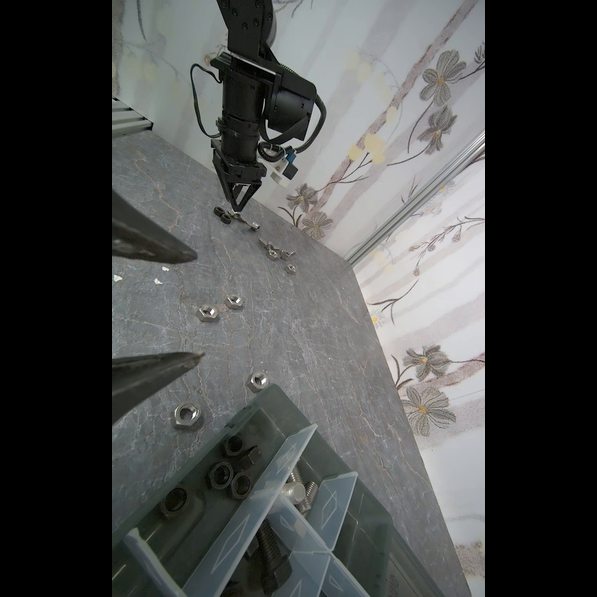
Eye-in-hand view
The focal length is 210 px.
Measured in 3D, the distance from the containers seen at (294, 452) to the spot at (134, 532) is 12.4 cm.
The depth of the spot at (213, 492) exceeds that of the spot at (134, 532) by 7.2 cm.
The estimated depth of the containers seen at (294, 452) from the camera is 21.4 cm.
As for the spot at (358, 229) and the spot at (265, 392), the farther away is the spot at (358, 229).
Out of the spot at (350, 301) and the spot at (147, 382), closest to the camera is the spot at (147, 382).
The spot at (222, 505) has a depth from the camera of 19.3 cm.
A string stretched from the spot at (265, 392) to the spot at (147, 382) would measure 18.9 cm.
